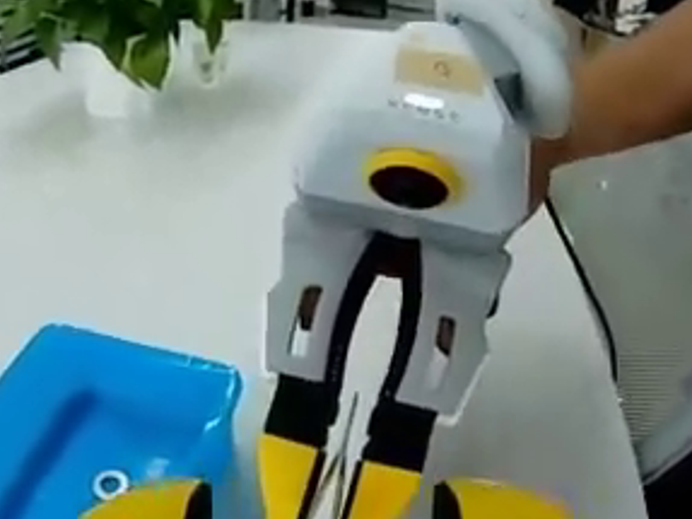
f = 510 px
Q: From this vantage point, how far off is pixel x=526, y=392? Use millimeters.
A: I'd say 318 mm.
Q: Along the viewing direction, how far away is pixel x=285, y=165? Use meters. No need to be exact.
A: Somewhere near 0.59 m.
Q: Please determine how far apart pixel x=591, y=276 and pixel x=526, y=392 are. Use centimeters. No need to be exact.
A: 18 cm or so.
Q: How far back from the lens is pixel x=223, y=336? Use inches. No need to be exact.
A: 13 in, roughly.
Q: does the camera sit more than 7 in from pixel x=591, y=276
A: yep
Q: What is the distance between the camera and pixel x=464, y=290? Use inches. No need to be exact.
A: Maybe 7 in.
